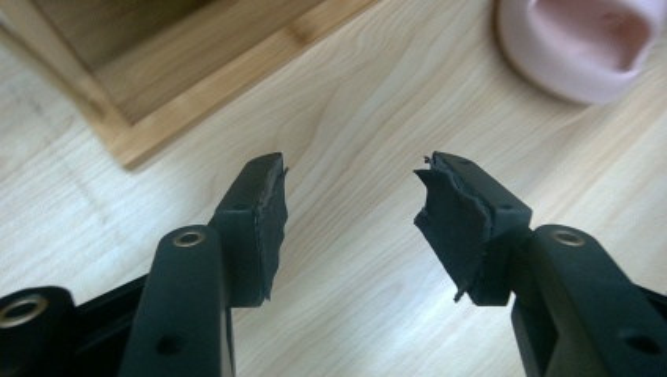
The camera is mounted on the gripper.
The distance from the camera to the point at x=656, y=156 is 26.0 cm.
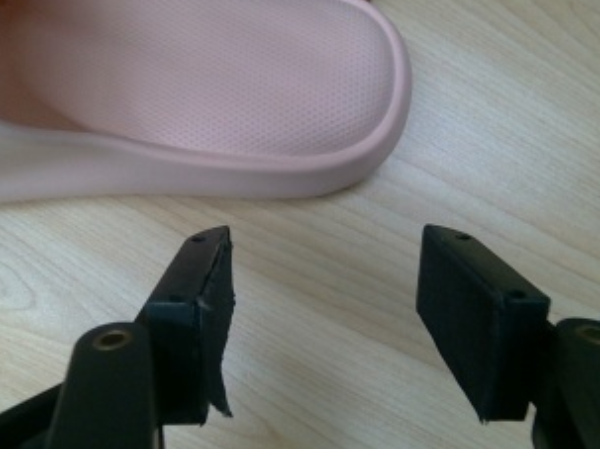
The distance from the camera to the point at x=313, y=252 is 18.4 cm.
